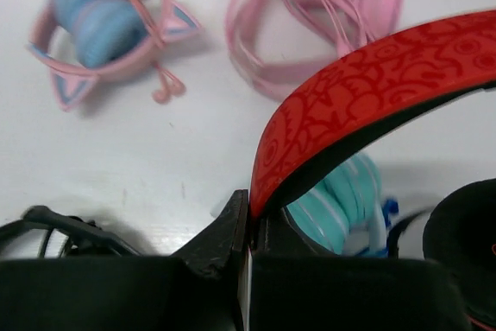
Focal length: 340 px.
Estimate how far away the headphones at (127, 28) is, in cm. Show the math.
Real span ≈ 17.7 cm
Edge pixels: (31, 36), (199, 23)
Apparent span = √((199 - 31)² + (36 - 23)²) = 169 px
Depth = focal length · real span / apparent span = 340 · 17.7 / 169 = 35.6 cm
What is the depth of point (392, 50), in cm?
9.5
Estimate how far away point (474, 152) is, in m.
0.436
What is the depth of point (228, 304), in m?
0.069
